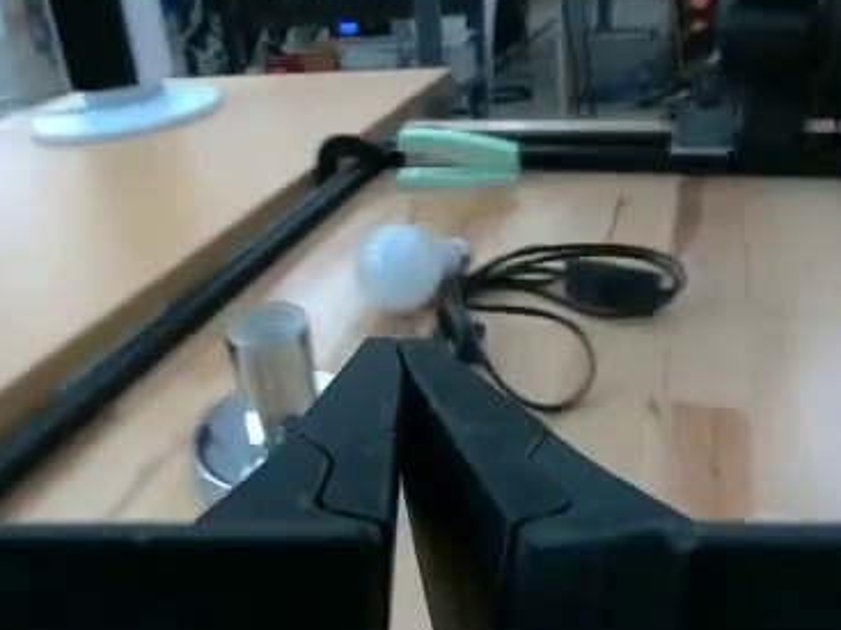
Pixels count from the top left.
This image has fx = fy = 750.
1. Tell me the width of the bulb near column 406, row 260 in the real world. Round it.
Around 6 cm.
